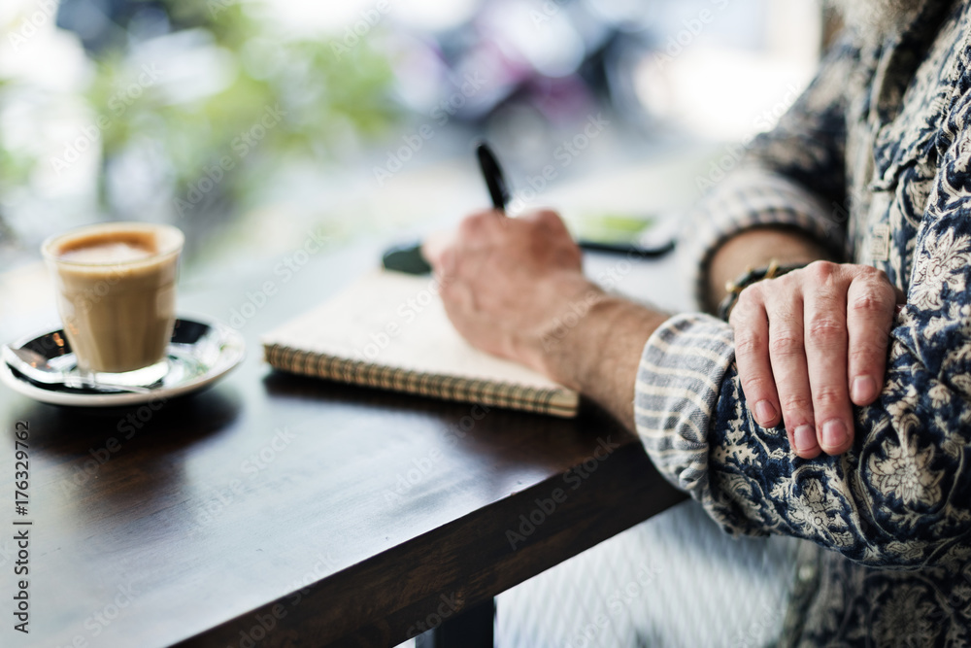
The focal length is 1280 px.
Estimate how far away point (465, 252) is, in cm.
79.3
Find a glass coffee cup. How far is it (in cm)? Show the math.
Pixel: (117, 298)
Edges: (111, 222), (126, 384)
Apparent span = √((126 - 111)² + (384 - 222)²) = 163 px
True span ≈ 9.2 cm
Distance = focal length · true span / apparent span = 1280 · 9.2 / 163 = 72.2 cm
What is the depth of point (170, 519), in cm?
62.1
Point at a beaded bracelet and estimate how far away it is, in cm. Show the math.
Pixel: (750, 281)
Edges: (719, 304), (805, 263)
Apparent span = √((805 - 719)² + (304 - 263)²) = 95 px
True span ≈ 5.4 cm
Distance = focal length · true span / apparent span = 1280 · 5.4 / 95 = 72.8 cm
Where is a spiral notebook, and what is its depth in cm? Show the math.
Pixel: (405, 349)
Edges: (271, 331), (577, 395)
Apparent span = √((577 - 271)² + (395 - 331)²) = 313 px
True span ≈ 18.3 cm
Distance = focal length · true span / apparent span = 1280 · 18.3 / 313 = 74.8 cm
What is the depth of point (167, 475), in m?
0.656
